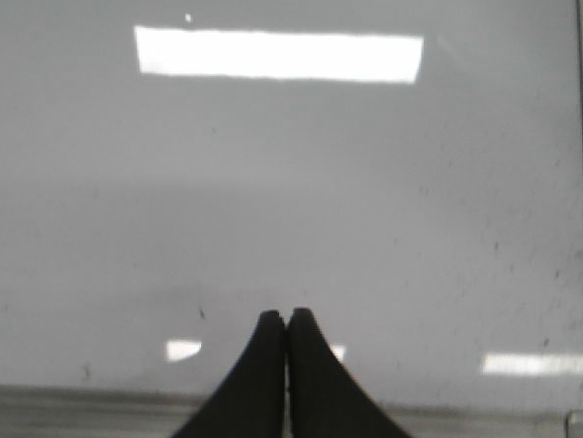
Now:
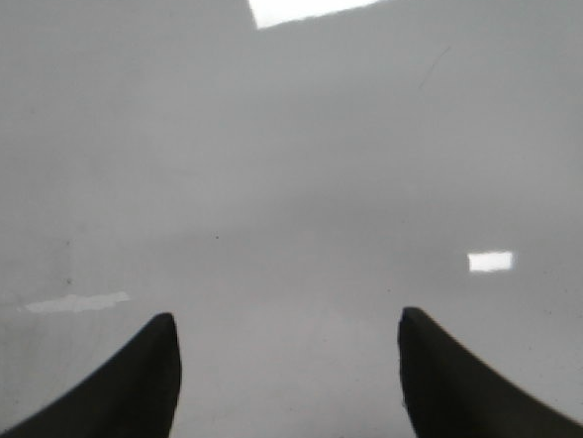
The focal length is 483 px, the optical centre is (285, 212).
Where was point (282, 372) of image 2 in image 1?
[11, 243]
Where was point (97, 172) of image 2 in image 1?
out of view
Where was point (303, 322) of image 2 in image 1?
[68, 165]
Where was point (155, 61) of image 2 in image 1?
out of view
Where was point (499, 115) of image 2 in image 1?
out of view
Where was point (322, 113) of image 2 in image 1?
out of view
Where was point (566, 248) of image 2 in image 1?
[454, 117]
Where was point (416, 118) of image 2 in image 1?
out of view
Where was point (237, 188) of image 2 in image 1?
out of view
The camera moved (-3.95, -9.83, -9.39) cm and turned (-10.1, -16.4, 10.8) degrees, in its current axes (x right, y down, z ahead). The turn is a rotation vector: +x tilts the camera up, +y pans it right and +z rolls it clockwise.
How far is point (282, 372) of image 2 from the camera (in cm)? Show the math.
In image 1: (11, 243)
Lens distortion: small
With the camera's turn undone = (11, 243) rotated by (10.1, 16.4, -10.8) degrees = (174, 192)
Parallax in y = 192 - 372 = -180 px
Pixels from centre = 192 - 212 = -20 px
Depth = (focal length · move down - pixels from centre · move ahead) / parallax = (483 · (-9.83) - (-20) · (-9.39)) / (-180) = (-4747.89 - 187.8) / (-180) = -4935.69 / (-180) = 27.4 cm
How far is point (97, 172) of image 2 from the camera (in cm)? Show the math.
In image 1: out of view, so can't triangulate
Estimated depth ≈ 29.2 cm
